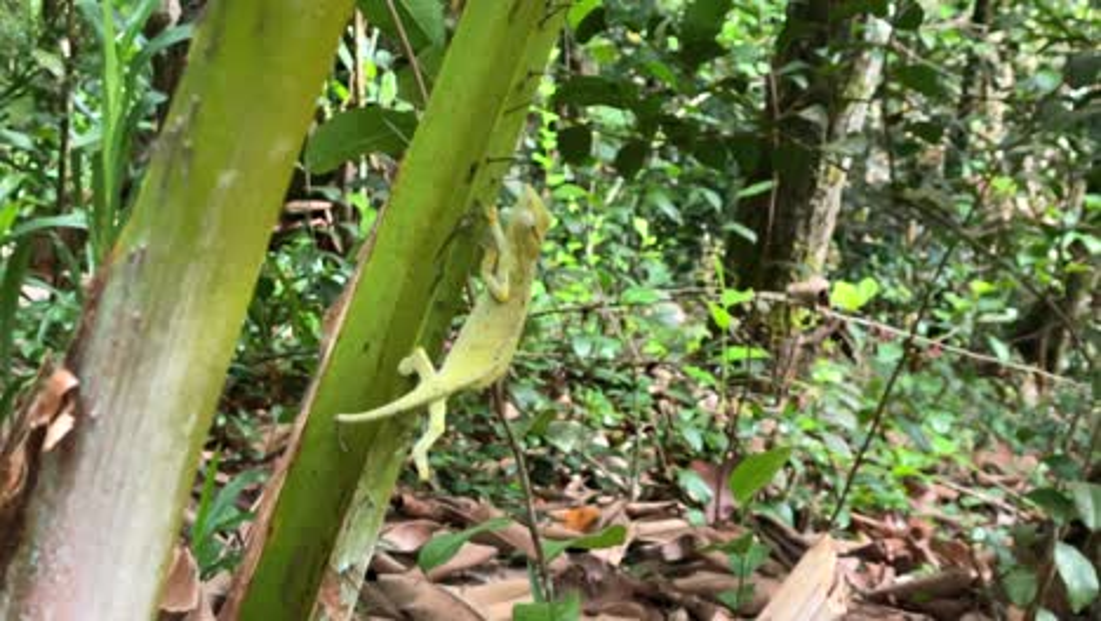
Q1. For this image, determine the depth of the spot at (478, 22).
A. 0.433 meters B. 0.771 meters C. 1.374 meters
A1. C.

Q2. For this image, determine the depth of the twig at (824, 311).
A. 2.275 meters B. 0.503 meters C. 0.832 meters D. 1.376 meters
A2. A.

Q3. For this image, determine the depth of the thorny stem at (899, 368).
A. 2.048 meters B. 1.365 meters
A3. A.

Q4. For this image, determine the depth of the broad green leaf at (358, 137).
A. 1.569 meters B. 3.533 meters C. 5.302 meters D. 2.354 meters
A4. A.

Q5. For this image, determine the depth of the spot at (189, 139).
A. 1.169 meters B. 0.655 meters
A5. A.

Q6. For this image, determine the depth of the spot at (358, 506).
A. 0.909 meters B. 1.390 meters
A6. B.

